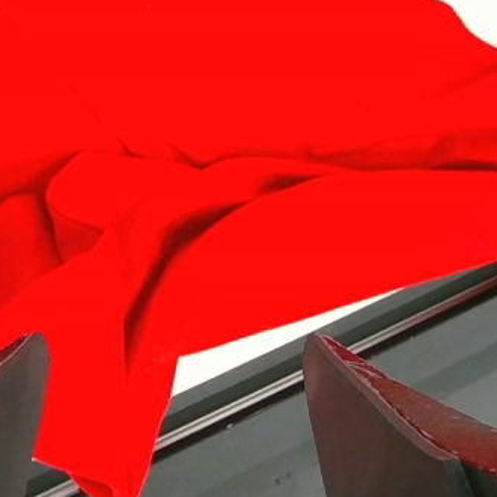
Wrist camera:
Seen from the wrist camera, the red cloth at (116,437) is offset from the fingertips by 2.1 centimetres left.
The remaining forward travel before the fingers are even with the red cloth at (116,437) is 1.0 centimetres.
